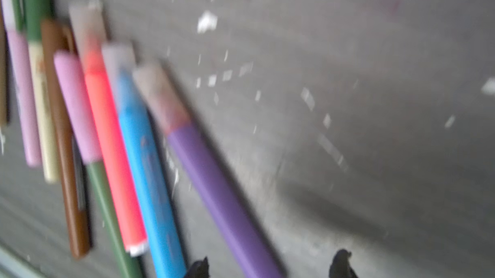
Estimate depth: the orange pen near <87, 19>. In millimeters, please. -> It's roughly 151 millimeters from the lens.
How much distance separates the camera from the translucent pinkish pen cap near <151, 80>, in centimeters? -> That's 15 centimeters.
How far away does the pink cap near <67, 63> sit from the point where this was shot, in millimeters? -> Depth: 152 millimeters.
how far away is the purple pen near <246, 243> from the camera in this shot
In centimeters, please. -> About 14 centimeters.
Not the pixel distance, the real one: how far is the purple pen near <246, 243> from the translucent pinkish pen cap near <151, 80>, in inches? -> 4 inches or so.
